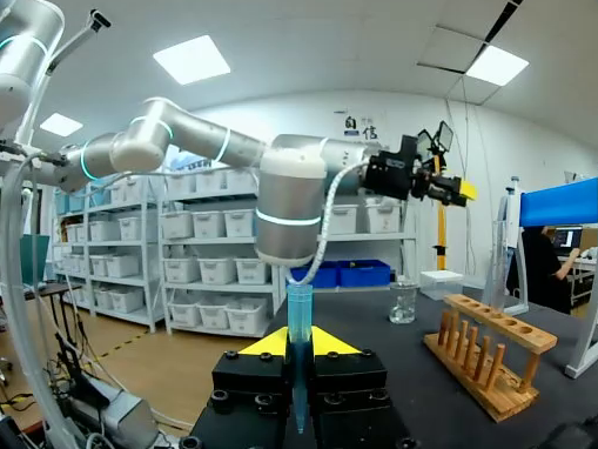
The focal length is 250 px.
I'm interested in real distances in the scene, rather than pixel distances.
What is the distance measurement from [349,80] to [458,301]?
8.854 ft

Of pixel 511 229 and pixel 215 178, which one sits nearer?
pixel 511 229

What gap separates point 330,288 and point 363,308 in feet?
4.332

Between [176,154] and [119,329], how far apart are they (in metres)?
2.187

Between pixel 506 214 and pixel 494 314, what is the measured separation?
0.784 ft

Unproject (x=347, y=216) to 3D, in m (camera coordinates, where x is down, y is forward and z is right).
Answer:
(-0.064, 1.983, 0.388)

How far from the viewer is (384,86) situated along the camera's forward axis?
242.9cm

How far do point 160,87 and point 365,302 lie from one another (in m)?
2.946

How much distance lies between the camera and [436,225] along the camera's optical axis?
7.785 feet

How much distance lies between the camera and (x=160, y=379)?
4.170 feet

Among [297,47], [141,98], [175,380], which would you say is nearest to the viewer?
[175,380]

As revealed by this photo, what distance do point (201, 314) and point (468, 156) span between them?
132.74 inches

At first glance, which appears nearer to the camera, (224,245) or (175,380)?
(175,380)

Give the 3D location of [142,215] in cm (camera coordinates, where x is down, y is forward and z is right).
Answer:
(-11.0, 214.2, -156.9)

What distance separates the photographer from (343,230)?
2.003 meters

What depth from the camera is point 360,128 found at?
2535mm

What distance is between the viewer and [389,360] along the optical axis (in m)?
0.323

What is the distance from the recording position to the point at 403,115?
2.492m

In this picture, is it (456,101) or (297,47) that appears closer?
(297,47)

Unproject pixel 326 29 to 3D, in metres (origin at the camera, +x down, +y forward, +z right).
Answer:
(-1.647, 1.610, 0.220)

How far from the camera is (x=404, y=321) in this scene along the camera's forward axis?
47.0 centimetres

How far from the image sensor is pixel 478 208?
7.702 feet

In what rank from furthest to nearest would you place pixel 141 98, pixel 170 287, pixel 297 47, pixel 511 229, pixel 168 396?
1. pixel 141 98
2. pixel 170 287
3. pixel 297 47
4. pixel 168 396
5. pixel 511 229
